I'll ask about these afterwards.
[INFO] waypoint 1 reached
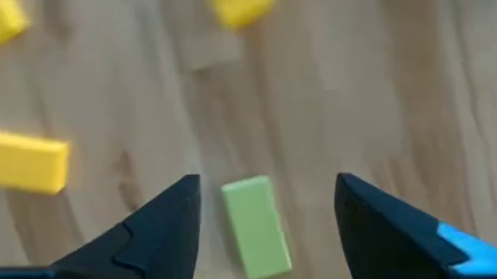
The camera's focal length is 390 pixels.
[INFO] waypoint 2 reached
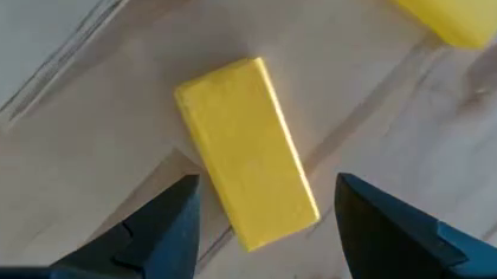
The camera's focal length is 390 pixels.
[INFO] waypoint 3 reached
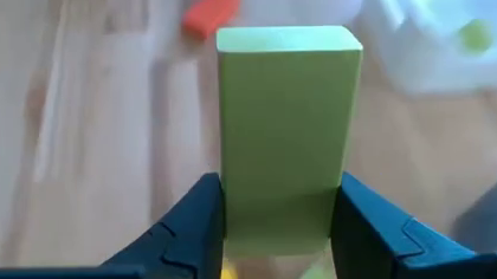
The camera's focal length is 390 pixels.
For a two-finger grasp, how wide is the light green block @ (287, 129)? 2.8 centimeters
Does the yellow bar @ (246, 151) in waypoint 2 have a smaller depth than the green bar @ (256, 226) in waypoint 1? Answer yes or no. yes
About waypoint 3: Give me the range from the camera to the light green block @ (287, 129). 8.4 centimeters
